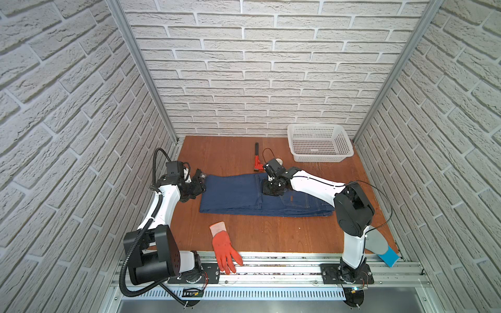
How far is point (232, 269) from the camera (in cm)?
75.4
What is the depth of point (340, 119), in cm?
117.1
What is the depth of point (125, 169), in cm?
79.1
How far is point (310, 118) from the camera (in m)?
1.17
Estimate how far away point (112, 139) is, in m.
0.72
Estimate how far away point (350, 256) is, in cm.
63.0
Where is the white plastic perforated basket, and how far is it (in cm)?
(328, 142), 124.1 cm
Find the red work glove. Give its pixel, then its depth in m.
(226, 254), 0.783 m
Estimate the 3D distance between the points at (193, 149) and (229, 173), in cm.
31.2
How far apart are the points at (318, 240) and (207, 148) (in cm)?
80.6
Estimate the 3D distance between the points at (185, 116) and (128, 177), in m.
0.49
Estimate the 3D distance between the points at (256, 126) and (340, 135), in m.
0.53
